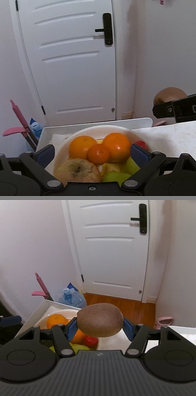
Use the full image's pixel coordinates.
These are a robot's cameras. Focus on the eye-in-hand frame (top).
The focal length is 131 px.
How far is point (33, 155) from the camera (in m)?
0.10
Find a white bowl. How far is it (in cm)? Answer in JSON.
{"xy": [111, 128], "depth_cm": 29.2}
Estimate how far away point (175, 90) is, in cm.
14.9
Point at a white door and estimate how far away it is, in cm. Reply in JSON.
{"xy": [68, 56], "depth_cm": 99.4}
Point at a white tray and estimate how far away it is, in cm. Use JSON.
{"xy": [98, 123], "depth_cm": 30.1}
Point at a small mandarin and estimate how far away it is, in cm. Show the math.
Pixel: (98, 154)
Opposite edges: (89, 148), (108, 160)
Size in pixels = √((108 − 89)² + (160 − 148)²) = 22 px
Real size ≈ 3.8 cm
Distance from the camera = focal length × real size ÷ size in pixels = 131 × 3.8 ÷ 22 = 22.6 cm
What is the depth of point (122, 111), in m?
1.40
